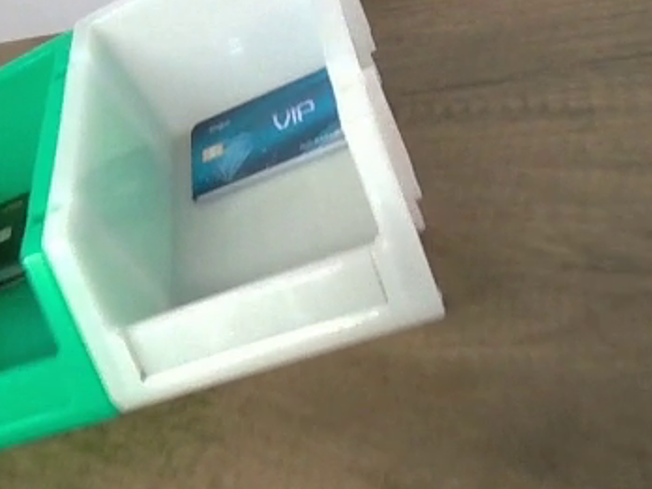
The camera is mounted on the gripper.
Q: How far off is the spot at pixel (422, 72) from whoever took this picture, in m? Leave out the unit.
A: 0.347
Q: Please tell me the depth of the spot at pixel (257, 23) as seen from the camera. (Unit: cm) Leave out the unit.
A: 34.1
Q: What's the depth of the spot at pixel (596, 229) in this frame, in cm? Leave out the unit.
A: 26.5
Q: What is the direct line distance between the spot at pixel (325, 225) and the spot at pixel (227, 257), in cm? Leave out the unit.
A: 4.6
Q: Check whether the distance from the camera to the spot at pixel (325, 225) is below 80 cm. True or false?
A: true
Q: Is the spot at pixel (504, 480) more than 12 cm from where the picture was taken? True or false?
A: true
